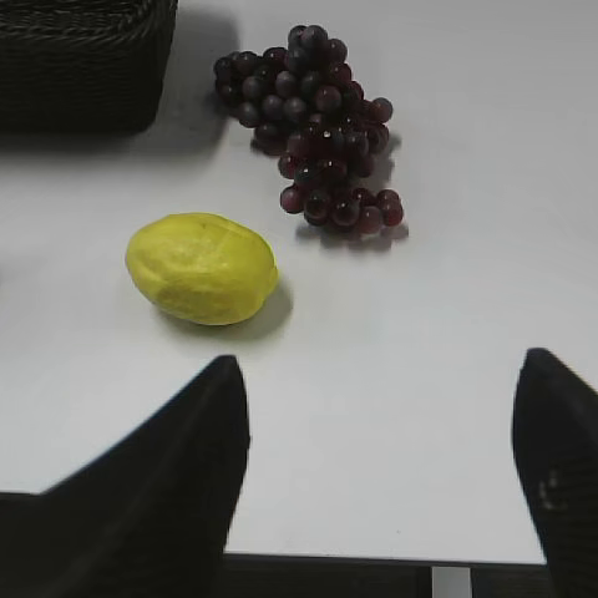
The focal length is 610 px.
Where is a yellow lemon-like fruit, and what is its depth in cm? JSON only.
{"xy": [203, 267], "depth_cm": 34.8}
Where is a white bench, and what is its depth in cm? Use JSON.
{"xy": [588, 187], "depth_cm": 48.6}
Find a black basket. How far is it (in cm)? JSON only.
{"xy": [77, 64], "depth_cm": 41.4}
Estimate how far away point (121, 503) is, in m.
0.072
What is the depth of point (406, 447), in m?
0.361
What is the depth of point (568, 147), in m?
0.512
